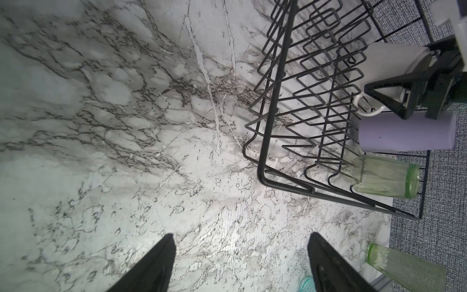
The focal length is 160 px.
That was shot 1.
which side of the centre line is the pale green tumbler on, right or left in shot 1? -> Right
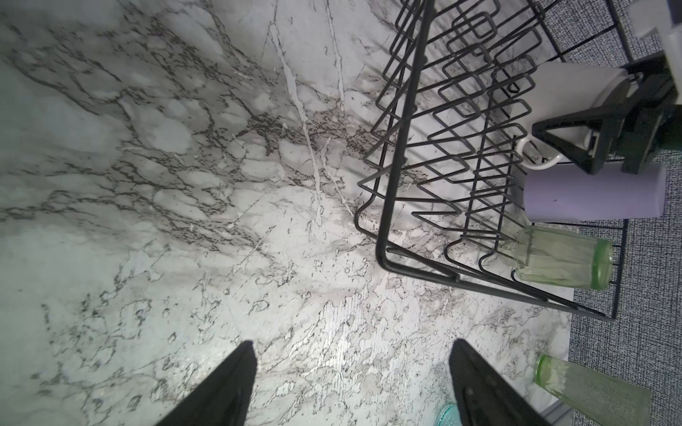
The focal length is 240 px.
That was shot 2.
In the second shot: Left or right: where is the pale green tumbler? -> Right
